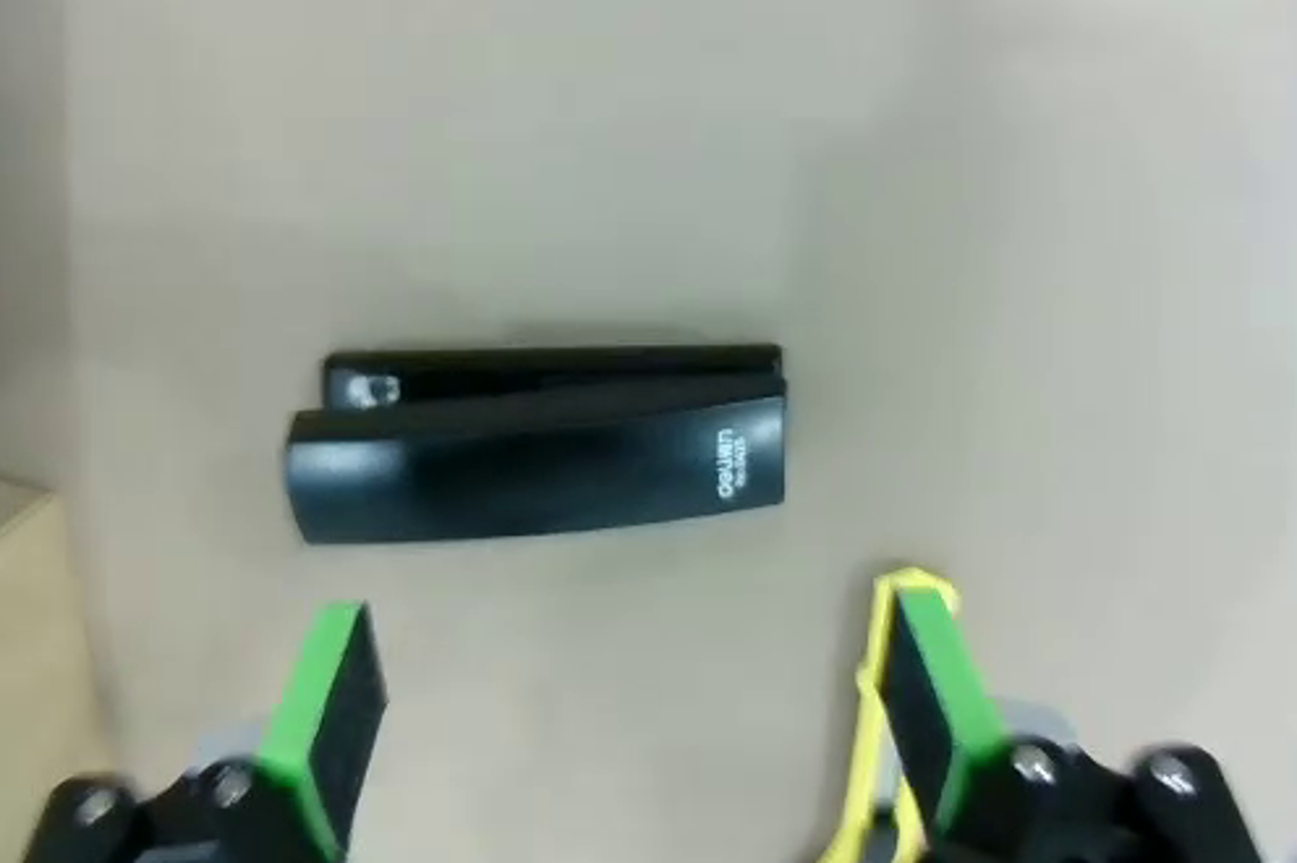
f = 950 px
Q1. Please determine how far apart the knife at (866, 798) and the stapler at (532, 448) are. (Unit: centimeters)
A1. Roughly 16.9 centimeters

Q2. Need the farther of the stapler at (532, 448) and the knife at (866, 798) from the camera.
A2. The knife

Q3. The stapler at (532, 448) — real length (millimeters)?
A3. Roughly 110 millimeters

